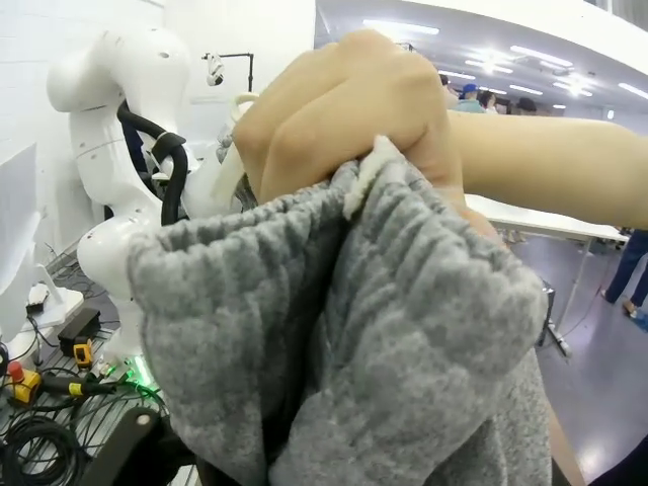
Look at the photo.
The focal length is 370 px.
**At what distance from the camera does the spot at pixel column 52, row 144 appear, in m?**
2.295 m

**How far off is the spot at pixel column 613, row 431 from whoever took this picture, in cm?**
135.2 cm

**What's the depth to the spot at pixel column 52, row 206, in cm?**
242.0 cm

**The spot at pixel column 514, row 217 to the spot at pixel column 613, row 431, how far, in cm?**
133.4 cm

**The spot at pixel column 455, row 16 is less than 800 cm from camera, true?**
Yes

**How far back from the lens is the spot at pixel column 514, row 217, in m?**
1.732 m

